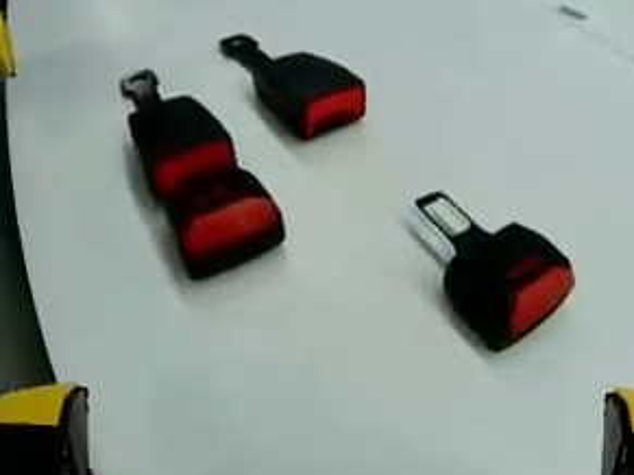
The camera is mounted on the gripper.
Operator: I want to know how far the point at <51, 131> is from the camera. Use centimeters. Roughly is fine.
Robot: Roughly 30 cm
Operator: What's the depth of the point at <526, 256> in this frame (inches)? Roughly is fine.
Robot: Roughly 8 in
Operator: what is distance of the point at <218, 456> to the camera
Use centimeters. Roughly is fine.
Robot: Roughly 17 cm
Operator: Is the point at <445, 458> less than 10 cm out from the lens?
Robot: No
